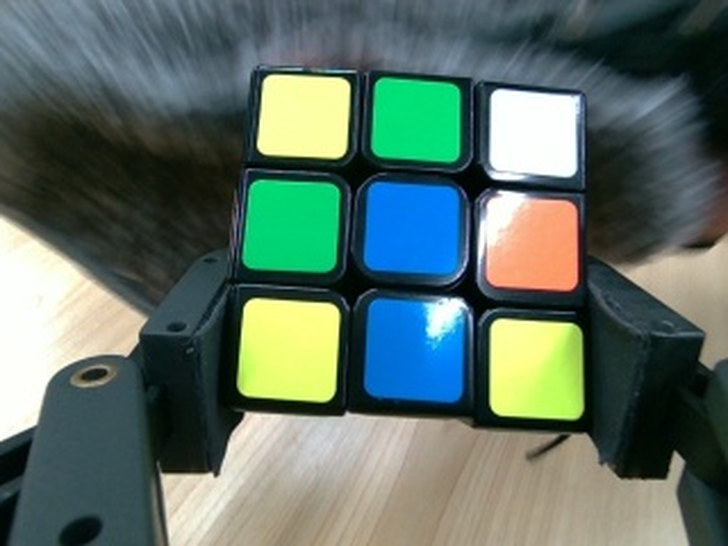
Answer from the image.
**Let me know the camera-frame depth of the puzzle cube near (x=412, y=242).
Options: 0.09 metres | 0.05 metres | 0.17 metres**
0.09 metres

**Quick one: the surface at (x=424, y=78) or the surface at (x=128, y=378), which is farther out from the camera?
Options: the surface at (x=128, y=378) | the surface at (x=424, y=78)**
the surface at (x=424, y=78)

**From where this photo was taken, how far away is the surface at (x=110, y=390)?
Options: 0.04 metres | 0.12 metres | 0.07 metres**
0.07 metres

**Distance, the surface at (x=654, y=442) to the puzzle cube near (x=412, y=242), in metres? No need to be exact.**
0.05 metres.

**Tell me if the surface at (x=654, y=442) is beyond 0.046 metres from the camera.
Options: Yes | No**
Yes

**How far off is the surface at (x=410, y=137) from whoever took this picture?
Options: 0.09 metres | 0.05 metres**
0.09 metres

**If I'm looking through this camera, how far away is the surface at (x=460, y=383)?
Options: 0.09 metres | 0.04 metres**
0.09 metres

